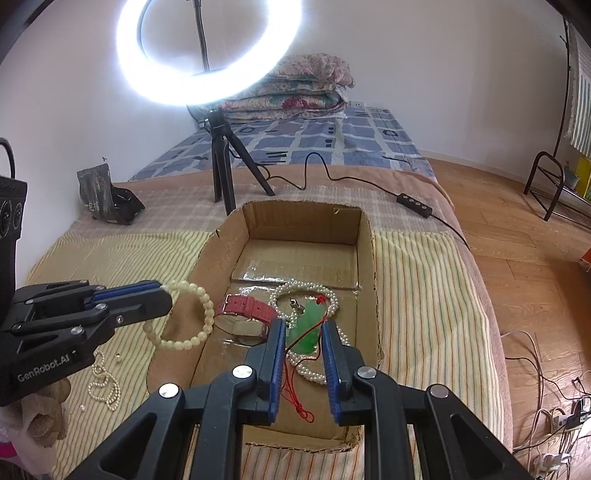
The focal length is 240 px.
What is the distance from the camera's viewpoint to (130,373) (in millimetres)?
201

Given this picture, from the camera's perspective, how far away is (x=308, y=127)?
2.959 ft

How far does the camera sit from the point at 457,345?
0.20 meters

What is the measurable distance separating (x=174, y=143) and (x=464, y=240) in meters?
1.16

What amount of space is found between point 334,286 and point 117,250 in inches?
15.99

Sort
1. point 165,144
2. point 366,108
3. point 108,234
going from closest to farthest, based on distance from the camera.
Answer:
point 108,234, point 165,144, point 366,108

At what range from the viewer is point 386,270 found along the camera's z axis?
0.29 meters

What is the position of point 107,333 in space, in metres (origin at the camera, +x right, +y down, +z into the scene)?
(-0.098, 0.045, 0.089)

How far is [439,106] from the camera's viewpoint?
3.895 ft

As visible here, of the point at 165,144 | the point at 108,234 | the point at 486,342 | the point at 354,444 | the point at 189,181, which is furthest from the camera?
the point at 165,144

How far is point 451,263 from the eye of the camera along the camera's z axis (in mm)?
281

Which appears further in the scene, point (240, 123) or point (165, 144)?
point (240, 123)

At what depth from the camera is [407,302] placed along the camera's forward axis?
0.816 ft

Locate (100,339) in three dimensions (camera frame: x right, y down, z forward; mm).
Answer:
(-95, 45, 81)

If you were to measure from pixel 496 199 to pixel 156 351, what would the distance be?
5.222ft

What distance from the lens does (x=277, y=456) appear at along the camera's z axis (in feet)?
0.47

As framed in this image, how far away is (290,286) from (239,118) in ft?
3.48

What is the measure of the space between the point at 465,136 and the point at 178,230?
1.76 m

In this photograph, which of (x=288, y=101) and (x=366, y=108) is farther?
(x=366, y=108)

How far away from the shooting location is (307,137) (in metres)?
0.79

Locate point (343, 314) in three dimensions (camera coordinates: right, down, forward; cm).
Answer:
(5.1, 7.9, 24.5)

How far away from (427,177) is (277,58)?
0.42 meters

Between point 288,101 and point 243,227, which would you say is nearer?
point 243,227
